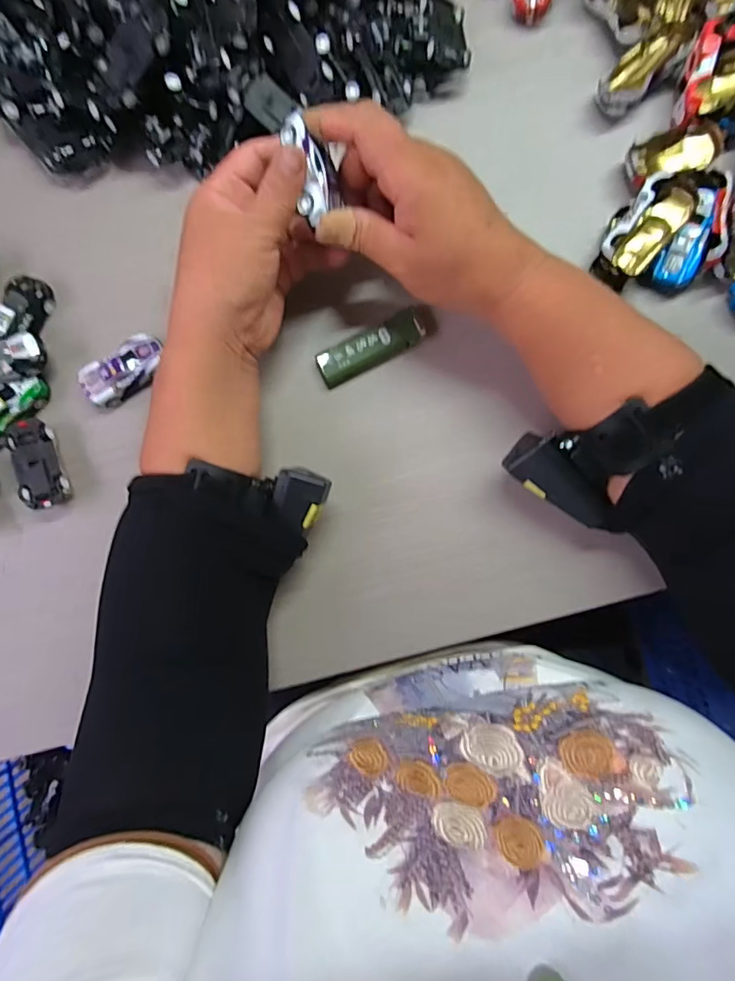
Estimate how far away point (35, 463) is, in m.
0.355
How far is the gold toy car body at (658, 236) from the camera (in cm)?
34.0
